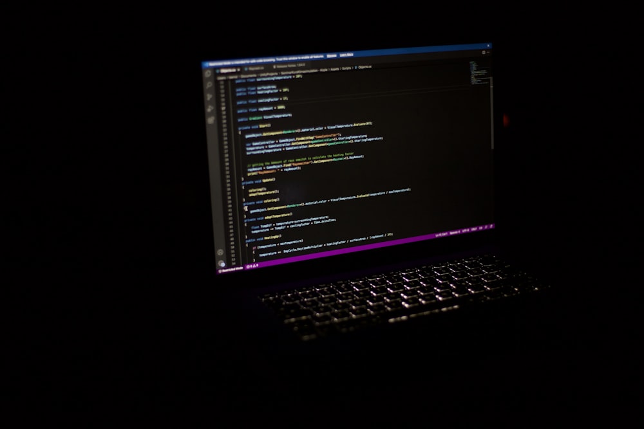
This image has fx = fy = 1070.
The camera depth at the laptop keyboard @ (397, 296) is 106.6 cm.
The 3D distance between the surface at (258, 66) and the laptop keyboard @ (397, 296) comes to 26.7 cm.
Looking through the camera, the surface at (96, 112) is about 112.8 cm away.
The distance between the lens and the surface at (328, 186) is 111.3 cm.
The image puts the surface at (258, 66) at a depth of 106.1 cm.
